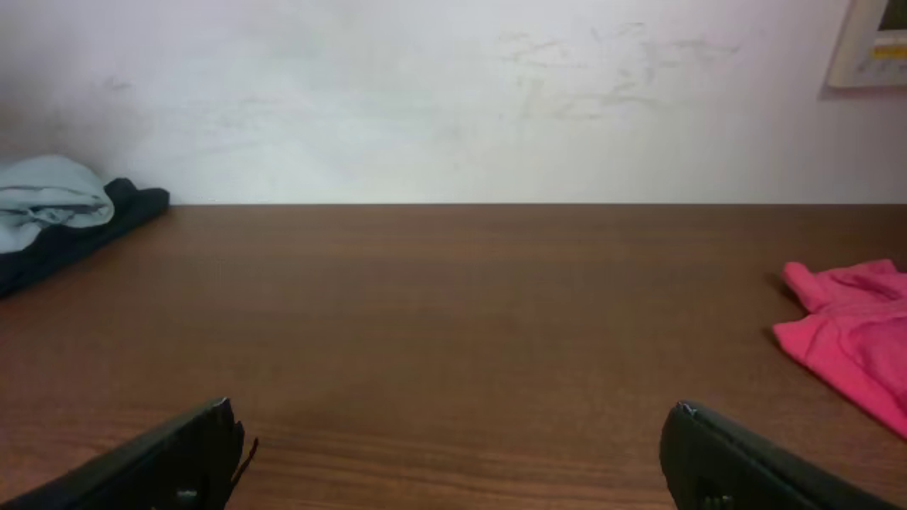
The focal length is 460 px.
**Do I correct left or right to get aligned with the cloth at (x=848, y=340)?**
Right.

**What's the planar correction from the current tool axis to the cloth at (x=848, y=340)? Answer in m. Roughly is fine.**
0.29 m to the right / 0.12 m down.

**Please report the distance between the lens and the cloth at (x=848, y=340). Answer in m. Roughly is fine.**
0.33 m.

